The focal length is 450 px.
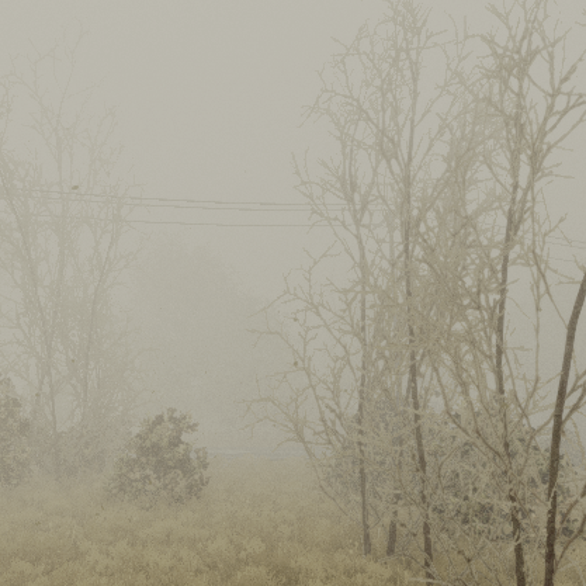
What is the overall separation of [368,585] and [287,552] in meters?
1.60

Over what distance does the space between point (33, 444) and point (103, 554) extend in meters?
8.91

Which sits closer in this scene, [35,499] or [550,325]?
[35,499]

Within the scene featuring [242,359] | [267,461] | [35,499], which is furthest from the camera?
[242,359]

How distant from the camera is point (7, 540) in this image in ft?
29.0

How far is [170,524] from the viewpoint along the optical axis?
9833mm

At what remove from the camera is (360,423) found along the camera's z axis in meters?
9.96

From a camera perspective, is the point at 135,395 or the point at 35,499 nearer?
the point at 35,499

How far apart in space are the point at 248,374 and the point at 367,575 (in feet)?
102

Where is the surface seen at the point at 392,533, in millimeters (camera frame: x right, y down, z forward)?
(1979, 4909, 9470)

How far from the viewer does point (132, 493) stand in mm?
13353

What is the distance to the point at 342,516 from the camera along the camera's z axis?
12.6 metres

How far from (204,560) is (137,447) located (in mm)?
6605

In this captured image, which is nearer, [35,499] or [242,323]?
[35,499]

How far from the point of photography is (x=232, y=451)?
27.1 metres

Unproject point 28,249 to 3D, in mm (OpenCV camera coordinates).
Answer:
(-9127, -1480, 14733)

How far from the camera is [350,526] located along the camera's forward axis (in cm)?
1045

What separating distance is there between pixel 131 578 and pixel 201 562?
1.85 m

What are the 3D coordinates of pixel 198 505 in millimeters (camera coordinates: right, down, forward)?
(-2427, 5354, 11275)

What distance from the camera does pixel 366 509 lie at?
942 cm

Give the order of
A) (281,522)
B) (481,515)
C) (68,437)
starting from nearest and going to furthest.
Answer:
(481,515) < (281,522) < (68,437)
